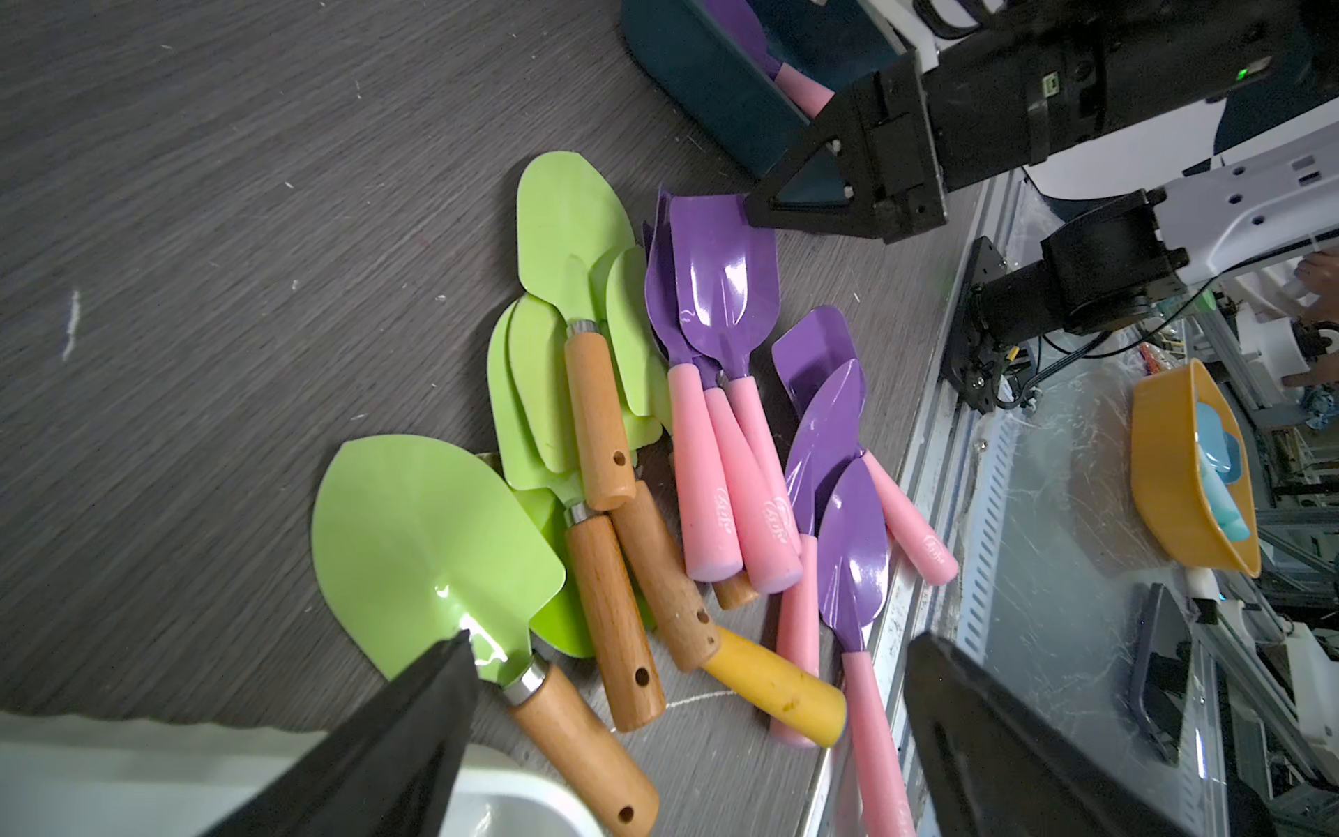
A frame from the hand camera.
If the brown handle seen at [630, 675] and the pink handle seen at [936, 565] were packed in a box in reverse order from how the photo shows them, which side would the brown handle seen at [630, 675] be on, right or left?

Right.

Compared with the purple shovel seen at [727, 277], does the brown handle seen at [630, 675] have more room between it and the photo's top edge?

Yes.

A tight bounding box around the pink handle seen at [936, 565] must grow to also include the purple shovel. Which side edge has to be pushed outward, the left or right one?

Left.

Someone says the purple shovel is farther from the camera than the brown handle seen at [630, 675]. Are they right?

Yes.

